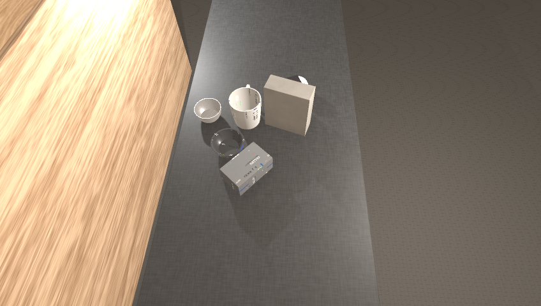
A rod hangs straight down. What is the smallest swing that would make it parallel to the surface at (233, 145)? 90 deg
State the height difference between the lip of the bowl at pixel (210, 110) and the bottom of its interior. 3.8 centimetres
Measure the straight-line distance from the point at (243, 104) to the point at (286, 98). 19.9 centimetres
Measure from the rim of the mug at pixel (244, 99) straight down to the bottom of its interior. 9.5 centimetres
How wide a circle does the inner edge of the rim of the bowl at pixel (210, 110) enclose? 8.2 centimetres
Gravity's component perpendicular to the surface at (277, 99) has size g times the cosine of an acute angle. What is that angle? 90 deg
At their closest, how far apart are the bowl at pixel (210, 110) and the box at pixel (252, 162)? 16.0 centimetres
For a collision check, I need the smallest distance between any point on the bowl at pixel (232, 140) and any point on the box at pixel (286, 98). 9.3 centimetres
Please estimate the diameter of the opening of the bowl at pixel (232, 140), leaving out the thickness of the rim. 9.3 centimetres
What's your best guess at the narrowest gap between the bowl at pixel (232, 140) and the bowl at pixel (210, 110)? 5.0 centimetres
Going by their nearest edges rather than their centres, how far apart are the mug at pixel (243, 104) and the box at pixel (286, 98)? 1.3 centimetres
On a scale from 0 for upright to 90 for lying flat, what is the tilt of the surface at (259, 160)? 90 deg
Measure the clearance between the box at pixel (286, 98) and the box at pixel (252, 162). 10.9 centimetres
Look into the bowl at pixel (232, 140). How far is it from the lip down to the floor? 2.9 centimetres
